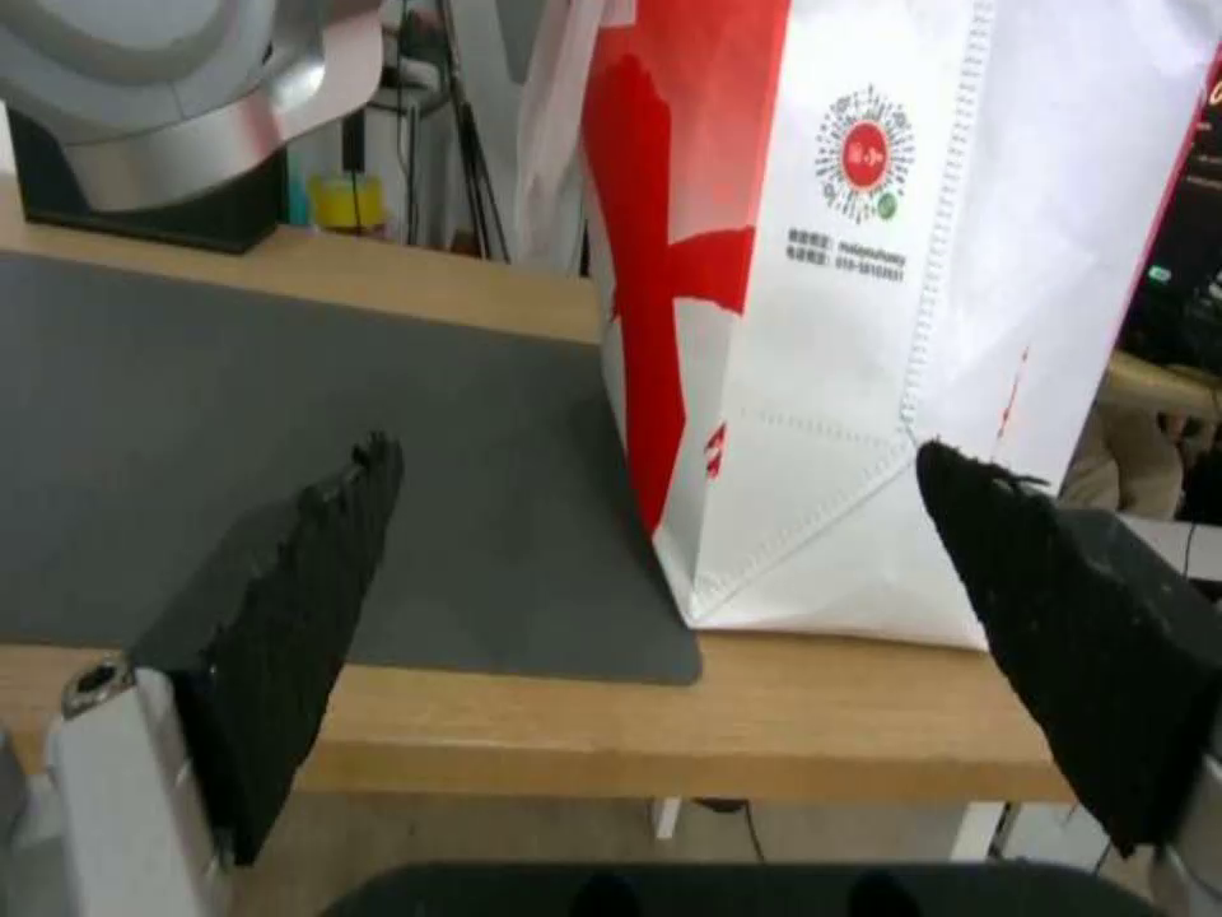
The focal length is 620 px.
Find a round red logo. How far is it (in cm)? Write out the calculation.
Position in the image: (864, 156)
Endpoints: (842, 156), (890, 156)
Size in the image = 890 - 842 = 48 px
Actual size ≈ 2.1 cm
Depth = focal length · actual size / size in the image = 620 · 2.1 / 48 = 27.1 cm
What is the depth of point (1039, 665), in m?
0.098
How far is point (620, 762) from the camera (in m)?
0.283
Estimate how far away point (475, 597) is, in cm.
34.6
